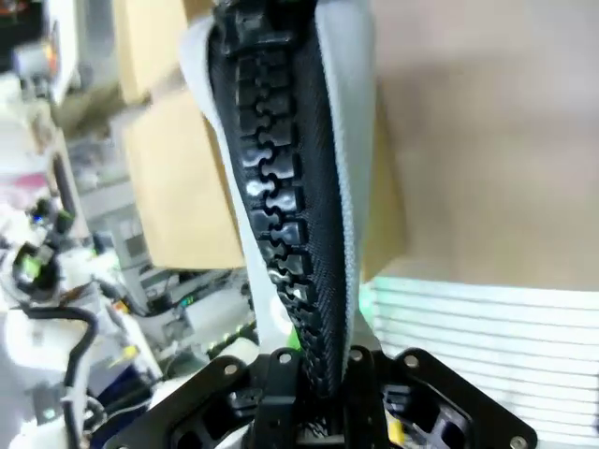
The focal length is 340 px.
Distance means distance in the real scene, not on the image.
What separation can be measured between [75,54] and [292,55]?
1.46 meters

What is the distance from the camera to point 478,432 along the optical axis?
0.07 meters

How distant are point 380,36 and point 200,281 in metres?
2.06

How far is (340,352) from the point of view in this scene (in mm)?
95

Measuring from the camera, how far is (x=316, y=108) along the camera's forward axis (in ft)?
0.25

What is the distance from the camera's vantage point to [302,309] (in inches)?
3.58

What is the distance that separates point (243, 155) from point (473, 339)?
1.193ft

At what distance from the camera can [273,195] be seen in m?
0.08

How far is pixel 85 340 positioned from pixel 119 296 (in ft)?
5.28

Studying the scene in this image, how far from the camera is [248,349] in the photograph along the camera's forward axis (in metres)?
0.52

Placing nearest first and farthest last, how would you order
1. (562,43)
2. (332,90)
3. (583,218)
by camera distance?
(332,90) → (562,43) → (583,218)

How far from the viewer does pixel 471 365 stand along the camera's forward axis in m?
0.35

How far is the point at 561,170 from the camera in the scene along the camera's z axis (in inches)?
8.84

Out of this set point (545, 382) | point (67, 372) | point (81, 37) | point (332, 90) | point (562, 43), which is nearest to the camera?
point (332, 90)

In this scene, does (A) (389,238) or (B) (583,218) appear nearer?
(B) (583,218)

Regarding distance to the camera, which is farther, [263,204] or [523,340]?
[523,340]

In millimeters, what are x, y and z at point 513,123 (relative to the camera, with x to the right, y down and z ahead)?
(184, -93, 242)

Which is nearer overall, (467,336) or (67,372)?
(467,336)

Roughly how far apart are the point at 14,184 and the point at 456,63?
3.79m

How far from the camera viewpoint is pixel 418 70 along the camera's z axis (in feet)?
0.93

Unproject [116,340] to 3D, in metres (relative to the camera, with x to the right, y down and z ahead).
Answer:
(-1.472, 0.882, 2.378)

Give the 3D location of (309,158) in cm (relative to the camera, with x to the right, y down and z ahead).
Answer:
(0.2, -1.7, 8.0)

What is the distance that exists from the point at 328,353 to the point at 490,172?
0.843 ft
